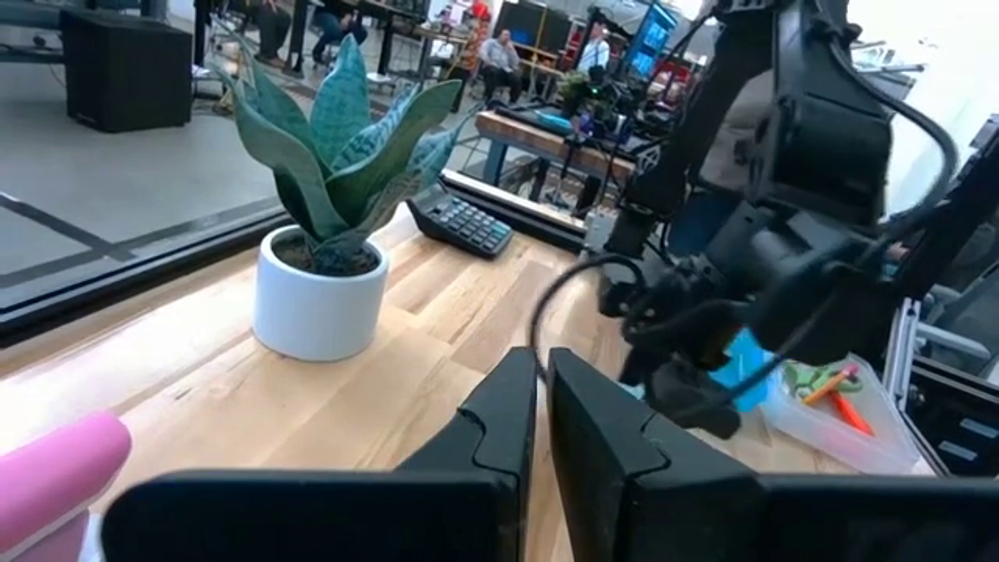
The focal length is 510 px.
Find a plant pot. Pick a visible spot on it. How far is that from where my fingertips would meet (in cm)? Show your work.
Where the fingertips would meet: at (550, 374), depth ≈ 11.0 cm
Plant pot: at (317, 311), depth ≈ 37.4 cm
Forward = object depth - fingertip depth = 37.4 - 11.0 = 26.4 cm
Right of the fingertips ≈ -14.7 cm
Down from the fingertips ≈ 0.0 cm
Straight-line distance = √(forward² + right² + down²) = √(26.4² + (-14.7)² + 0.0²) = 30.2 cm
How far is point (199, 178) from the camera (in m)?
2.533
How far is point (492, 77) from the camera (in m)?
4.349
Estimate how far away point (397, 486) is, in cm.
3.5
